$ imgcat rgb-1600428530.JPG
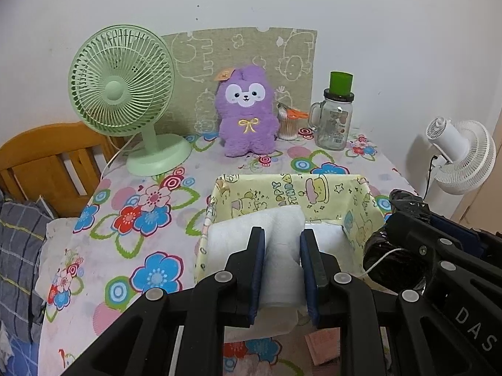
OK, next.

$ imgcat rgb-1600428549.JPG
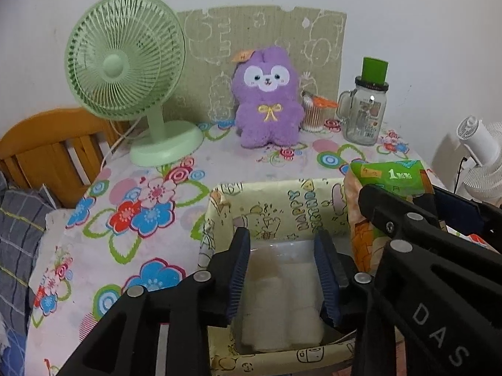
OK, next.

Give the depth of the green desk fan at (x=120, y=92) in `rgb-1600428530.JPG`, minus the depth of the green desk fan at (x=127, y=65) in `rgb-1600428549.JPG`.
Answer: 49 millimeters.
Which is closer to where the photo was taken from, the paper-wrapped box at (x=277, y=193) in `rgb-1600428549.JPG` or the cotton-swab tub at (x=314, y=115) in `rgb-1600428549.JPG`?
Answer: The paper-wrapped box.
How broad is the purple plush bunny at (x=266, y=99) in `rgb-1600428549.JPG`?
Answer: Approximately 135 millimeters.
